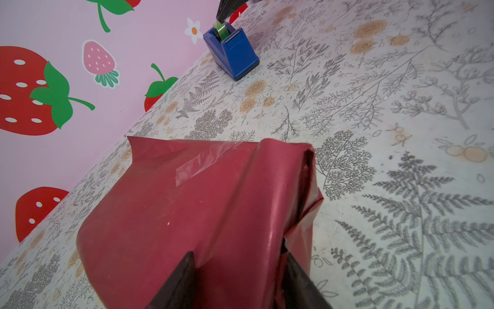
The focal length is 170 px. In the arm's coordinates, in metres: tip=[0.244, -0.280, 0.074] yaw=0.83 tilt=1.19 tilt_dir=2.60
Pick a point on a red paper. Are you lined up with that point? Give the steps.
Red paper: pixel (217, 200)
Going straight down, the gripper lands at: (238, 262)
Offset right in the picture: about -0.011 m
Offset up in the picture: about 0.032 m
Picture right, in the arm's axes = (cos(yaw), sin(yaw)) = (cos(0.83), sin(0.83)) = (0.675, 0.738)
Picture up, in the arm's axes = (-sin(yaw), cos(yaw)) = (-0.738, 0.675)
Move = offset right * picture right + offset up * picture up = -0.011 * (0.675, 0.738) + 0.032 * (-0.738, 0.675) = (-0.031, 0.013) m
New position = tip + move = (0.244, -0.280) + (-0.031, 0.013) = (0.213, -0.267) m
Distance to move = sqrt((-0.031)^2 + 0.013^2) = 0.034 m
Lined up (within 0.02 m)? 0.034 >= 0.02, so no
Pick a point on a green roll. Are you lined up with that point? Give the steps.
Green roll: pixel (222, 32)
Going straight down, the gripper lands at: (238, 262)
Offset right in the picture: about -0.034 m
Offset up in the picture: about 0.401 m
Picture right, in the arm's axes = (cos(yaw), sin(yaw)) = (cos(0.83), sin(0.83)) = (0.675, 0.738)
Picture up, in the arm's axes = (-sin(yaw), cos(yaw)) = (-0.738, 0.675)
Move = offset right * picture right + offset up * picture up = -0.034 * (0.675, 0.738) + 0.401 * (-0.738, 0.675) = (-0.319, 0.246) m
New position = tip + move = (0.244, -0.280) + (-0.319, 0.246) = (-0.075, -0.034) m
Distance to move = sqrt((-0.319)^2 + 0.246^2) = 0.403 m
Lined up (within 0.02 m)? 0.403 >= 0.02, so no
